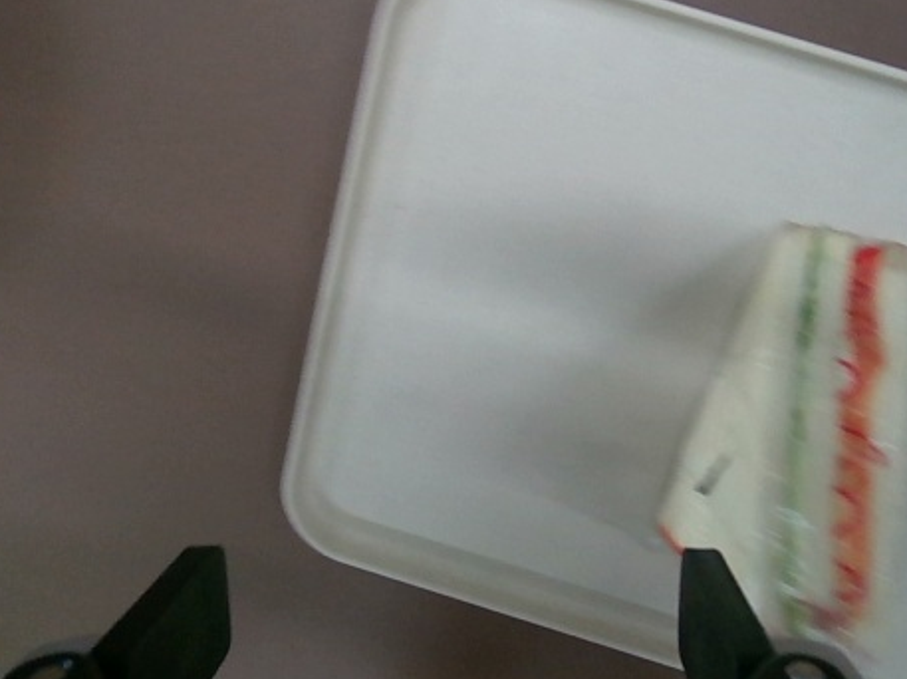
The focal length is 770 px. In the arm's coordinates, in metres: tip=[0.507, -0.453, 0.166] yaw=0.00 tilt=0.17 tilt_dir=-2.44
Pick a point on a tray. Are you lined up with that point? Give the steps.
Tray: at (530, 263)
Going straight down, the gripper lands at: (535, 332)
Offset right in the image ≈ -0.001 m
Offset up in the image ≈ 0.029 m
Image right, in the arm's axes = (cos(yaw), sin(yaw)) = (cos(0.00), sin(0.00)) = (1.000, 0.000)
Image up, in the arm's axes = (-sin(yaw), cos(yaw)) = (0.000, 1.000)
Move = offset right × image right + offset up × image up = -0.001 × (1.000, 0.000) + 0.029 × (0.000, 1.000) = (-0.001, 0.029) m
Goal = tip + move = (0.507, -0.453) + (-0.001, 0.029) = (0.506, -0.424) m
Length of the move = √((-0.001)² + 0.029²) = 0.029 m
Lined up (within 0.02 m)? 0.029 ≥ 0.02, so no
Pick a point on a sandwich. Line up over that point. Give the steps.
Sandwich: at (818, 423)
Going straight down, the gripper lands at: (535, 332)
Offset right in the image ≈ 0.098 m
Offset up in the image ≈ -0.009 m
Image right, in the arm's axes = (cos(yaw), sin(yaw)) = (cos(0.00), sin(0.00)) = (1.000, 0.000)
Image up, in the arm's axes = (-sin(yaw), cos(yaw)) = (0.000, 1.000)
Move = offset right × image right + offset up × image up = 0.098 × (1.000, 0.000) + (-0.009) × (0.000, 1.000) = (0.098, -0.009) m
Goal = tip + move = (0.507, -0.453) + (0.098, -0.009) = (0.605, -0.462) m
Length of the move = √(0.098² + (-0.009)²) = 0.098 m
Lined up before the move (within 0.02 m)? 0.098 ≥ 0.02, so no
